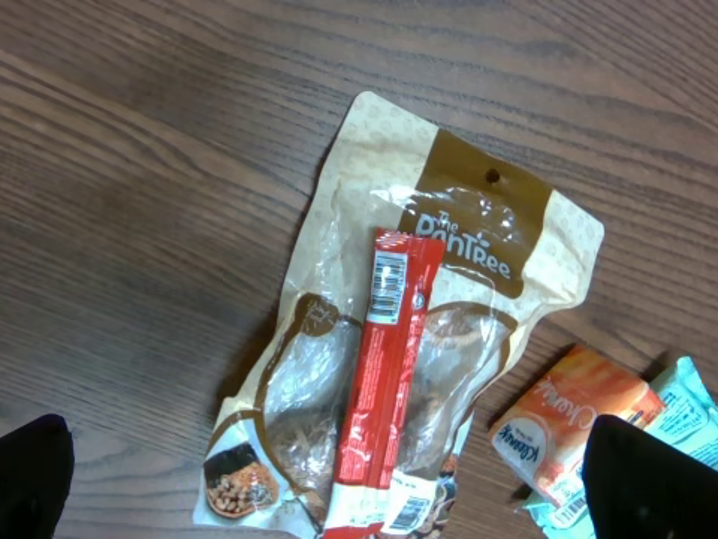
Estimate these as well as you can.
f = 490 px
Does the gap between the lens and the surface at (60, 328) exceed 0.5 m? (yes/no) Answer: No
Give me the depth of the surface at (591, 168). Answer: Roughly 0.270 m
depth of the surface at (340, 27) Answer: Roughly 0.228 m
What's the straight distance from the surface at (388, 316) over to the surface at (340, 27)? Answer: Roughly 0.137 m
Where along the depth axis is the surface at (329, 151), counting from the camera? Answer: Roughly 0.238 m
